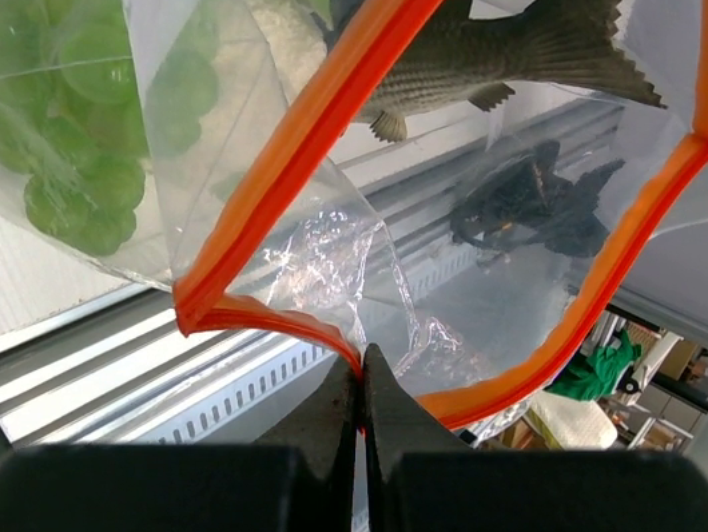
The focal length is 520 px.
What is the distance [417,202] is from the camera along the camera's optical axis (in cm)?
49.0

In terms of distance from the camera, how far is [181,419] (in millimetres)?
375

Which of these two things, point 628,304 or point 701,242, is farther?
point 628,304

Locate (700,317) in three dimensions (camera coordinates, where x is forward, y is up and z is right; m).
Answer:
(0.772, -0.078, 0.527)

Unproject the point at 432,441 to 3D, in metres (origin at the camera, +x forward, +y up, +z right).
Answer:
(0.082, -0.028, 0.012)

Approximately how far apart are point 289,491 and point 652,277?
902mm

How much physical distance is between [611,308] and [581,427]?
1110mm

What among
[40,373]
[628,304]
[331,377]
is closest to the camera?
[331,377]

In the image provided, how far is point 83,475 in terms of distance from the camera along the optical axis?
0.03 meters

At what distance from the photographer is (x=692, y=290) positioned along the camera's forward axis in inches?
30.13

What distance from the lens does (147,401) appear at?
0.35 metres

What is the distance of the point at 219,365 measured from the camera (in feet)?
1.25

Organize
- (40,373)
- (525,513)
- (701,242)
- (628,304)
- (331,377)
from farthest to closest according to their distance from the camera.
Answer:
(628,304), (701,242), (40,373), (331,377), (525,513)

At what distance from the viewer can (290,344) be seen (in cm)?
42.9

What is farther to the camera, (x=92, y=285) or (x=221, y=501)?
(x=92, y=285)

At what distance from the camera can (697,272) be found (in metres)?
0.75

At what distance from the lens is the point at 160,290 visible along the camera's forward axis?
0.32 meters

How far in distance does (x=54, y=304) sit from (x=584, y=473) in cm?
29.7

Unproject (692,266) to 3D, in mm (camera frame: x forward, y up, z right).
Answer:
(752, -1, 498)

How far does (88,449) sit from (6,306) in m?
0.27

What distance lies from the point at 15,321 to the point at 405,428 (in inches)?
9.89

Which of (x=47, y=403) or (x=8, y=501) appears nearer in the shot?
(x=8, y=501)
